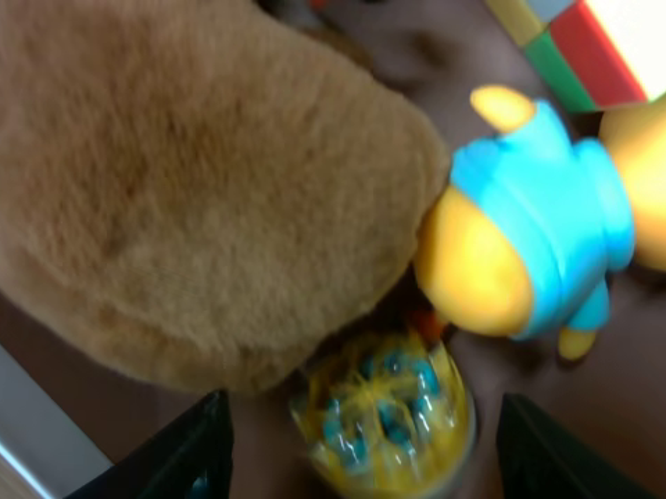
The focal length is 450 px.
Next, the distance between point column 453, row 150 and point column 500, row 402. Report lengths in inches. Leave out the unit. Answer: 3.7
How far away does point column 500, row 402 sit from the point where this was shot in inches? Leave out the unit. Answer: 6.3
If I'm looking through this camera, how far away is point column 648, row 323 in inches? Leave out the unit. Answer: 5.7
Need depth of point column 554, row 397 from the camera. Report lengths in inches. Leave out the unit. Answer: 6.2
